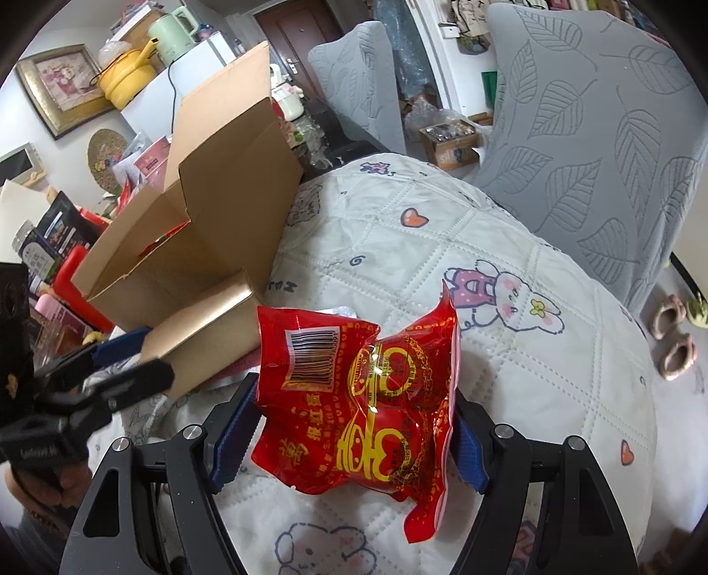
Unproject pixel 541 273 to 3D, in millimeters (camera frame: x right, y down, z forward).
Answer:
(129, -19, 149)

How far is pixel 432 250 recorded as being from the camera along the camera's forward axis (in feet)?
0.565

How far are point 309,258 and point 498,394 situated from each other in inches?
6.50

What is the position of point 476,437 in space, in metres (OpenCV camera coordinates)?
(0.040, 0.042, 0.070)

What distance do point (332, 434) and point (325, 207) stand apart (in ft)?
0.694

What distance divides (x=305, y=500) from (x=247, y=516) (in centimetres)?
3.6

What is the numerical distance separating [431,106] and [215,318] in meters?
2.092

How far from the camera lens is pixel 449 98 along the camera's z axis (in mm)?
1395

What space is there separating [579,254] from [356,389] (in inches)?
16.09

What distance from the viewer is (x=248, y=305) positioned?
15.2cm

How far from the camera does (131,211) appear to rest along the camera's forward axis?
296 millimetres

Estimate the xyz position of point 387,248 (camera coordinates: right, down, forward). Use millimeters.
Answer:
(27, -38, 187)

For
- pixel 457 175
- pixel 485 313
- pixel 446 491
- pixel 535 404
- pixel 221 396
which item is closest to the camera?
pixel 446 491

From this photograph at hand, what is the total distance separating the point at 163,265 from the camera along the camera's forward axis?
16.4 cm

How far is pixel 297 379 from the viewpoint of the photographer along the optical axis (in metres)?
0.101

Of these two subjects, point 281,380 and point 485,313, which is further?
point 485,313

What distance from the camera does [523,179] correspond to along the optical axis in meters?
0.366

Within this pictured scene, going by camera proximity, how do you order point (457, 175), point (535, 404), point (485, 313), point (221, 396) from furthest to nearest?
point (457, 175)
point (221, 396)
point (485, 313)
point (535, 404)

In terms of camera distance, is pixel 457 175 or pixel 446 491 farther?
pixel 457 175

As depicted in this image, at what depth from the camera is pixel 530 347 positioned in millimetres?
114

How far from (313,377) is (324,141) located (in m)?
0.436

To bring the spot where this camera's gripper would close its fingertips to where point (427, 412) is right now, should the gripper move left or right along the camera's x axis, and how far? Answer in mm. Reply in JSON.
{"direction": "right", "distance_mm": 27}

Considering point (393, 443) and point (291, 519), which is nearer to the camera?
point (393, 443)

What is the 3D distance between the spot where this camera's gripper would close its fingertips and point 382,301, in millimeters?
54

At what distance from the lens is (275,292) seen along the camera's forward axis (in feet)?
0.677

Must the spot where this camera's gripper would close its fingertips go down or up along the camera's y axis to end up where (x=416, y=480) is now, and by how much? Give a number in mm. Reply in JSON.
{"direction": "down", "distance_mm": 26}

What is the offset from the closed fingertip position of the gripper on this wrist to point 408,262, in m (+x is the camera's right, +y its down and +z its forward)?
(0.038, -0.063, 0.044)
